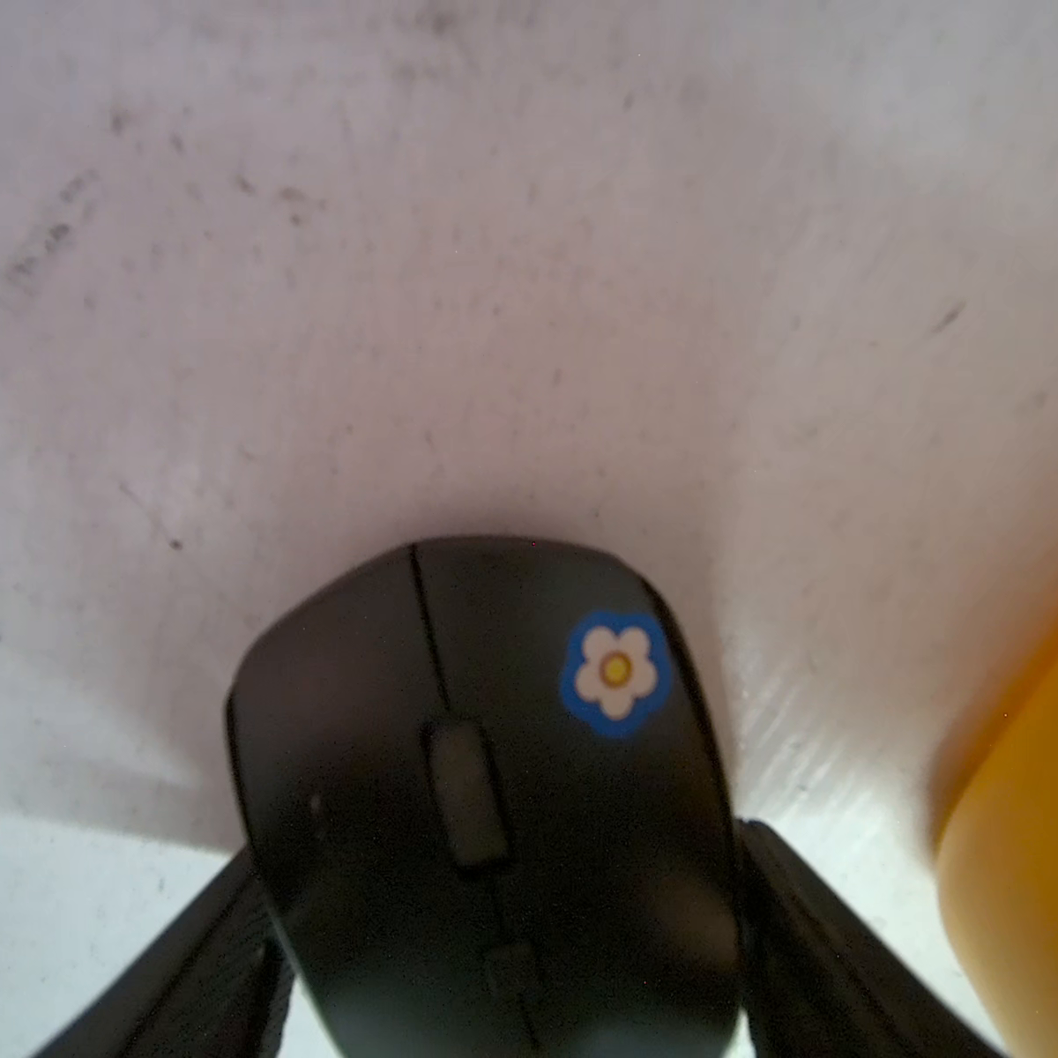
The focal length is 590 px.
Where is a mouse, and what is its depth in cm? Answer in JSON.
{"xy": [516, 883], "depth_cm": 7.2}
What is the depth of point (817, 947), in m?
0.069
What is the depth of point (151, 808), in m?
0.091
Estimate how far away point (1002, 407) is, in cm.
7.3
